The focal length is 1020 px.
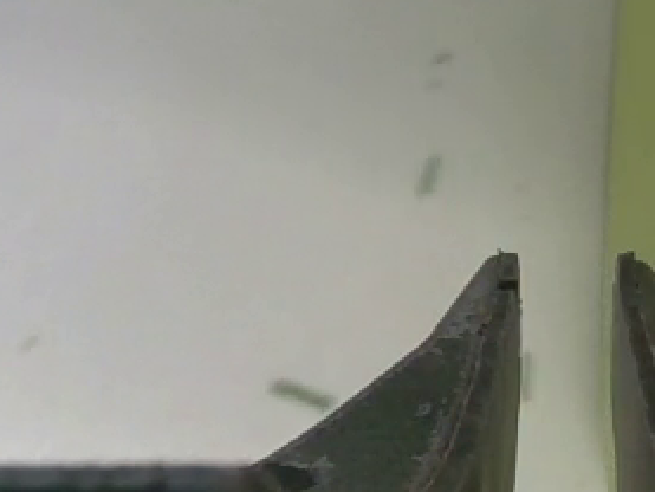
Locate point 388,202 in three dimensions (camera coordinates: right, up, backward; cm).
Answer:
(1.2, 0.8, -19.7)

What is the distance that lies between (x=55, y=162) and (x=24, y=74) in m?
0.01

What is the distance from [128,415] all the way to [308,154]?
56mm

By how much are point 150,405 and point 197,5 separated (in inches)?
2.83

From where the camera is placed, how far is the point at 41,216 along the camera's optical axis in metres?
0.19

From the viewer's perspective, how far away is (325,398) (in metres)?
0.20

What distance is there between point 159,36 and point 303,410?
75mm

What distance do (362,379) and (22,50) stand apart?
84mm

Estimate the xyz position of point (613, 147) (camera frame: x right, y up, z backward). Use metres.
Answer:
(0.056, 0.019, -0.195)

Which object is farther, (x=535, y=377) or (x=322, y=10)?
(x=535, y=377)

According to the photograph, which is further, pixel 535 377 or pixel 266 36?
pixel 535 377

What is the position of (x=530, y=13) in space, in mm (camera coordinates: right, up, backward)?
(39, 45, -191)

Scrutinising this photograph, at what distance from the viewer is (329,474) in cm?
7.8

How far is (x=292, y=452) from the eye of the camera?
8.7cm

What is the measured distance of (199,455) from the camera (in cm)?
20.3

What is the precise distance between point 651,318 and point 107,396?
0.11 metres

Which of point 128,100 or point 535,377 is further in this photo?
point 535,377

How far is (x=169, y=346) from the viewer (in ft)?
0.64

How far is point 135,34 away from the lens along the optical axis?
0.18m

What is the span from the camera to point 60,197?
0.610 ft

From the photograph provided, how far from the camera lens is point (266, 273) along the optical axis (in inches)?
7.71
